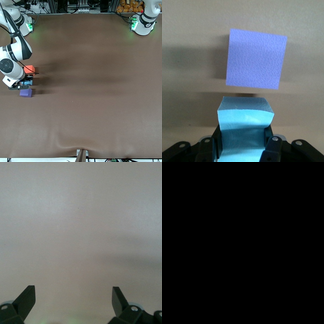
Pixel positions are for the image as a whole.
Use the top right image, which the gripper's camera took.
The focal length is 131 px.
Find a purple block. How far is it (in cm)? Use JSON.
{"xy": [255, 63], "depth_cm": 13.0}
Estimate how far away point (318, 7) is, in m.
0.180
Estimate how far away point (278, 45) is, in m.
0.126
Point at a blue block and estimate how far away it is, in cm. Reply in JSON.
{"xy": [245, 130], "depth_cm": 13.5}
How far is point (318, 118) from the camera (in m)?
0.234
